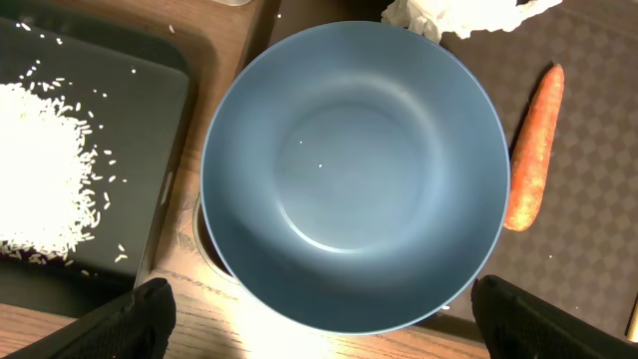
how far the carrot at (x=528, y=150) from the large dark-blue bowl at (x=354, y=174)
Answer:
13.4 cm
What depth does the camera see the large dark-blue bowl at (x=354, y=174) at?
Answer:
25.2 cm
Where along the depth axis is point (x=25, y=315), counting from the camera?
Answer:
23.8 cm
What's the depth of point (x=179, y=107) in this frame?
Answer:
23.8 cm
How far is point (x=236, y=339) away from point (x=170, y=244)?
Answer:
9.1 cm
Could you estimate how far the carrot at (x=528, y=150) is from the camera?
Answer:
24.5 cm
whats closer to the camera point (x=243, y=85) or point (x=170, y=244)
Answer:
Point (x=243, y=85)
